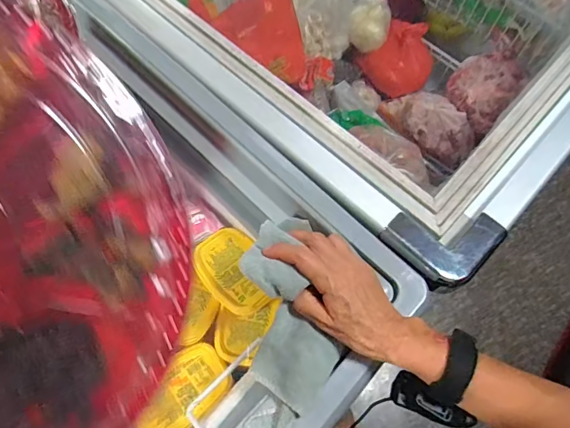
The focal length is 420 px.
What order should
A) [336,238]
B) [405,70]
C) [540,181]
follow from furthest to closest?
[405,70]
[540,181]
[336,238]

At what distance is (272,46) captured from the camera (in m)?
0.835

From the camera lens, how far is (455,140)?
2.936ft

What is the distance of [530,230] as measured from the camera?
4.430 ft

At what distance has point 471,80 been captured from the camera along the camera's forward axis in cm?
88.6

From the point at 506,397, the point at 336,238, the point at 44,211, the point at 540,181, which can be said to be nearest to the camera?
the point at 44,211

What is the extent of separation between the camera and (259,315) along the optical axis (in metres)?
0.568

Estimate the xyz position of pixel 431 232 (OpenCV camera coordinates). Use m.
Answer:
(0.188, 0.023, 0.542)

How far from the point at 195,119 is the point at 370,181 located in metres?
0.242

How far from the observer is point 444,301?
1.399 metres

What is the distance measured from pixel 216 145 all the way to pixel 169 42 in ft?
0.694

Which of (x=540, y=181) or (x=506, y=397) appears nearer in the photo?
(x=506, y=397)

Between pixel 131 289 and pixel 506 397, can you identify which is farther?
pixel 506 397

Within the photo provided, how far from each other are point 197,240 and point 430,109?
0.592 meters

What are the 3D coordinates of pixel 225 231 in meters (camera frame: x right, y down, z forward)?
(-0.082, 0.024, 0.586)

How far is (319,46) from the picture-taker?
1.019 meters

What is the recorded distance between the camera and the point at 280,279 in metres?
0.410

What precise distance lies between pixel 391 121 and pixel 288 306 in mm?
728

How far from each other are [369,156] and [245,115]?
7.07 inches

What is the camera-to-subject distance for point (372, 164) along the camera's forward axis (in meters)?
0.585

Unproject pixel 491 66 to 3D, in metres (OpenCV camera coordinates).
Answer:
(0.437, -0.312, 0.898)

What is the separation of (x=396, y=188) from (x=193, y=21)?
0.406 meters
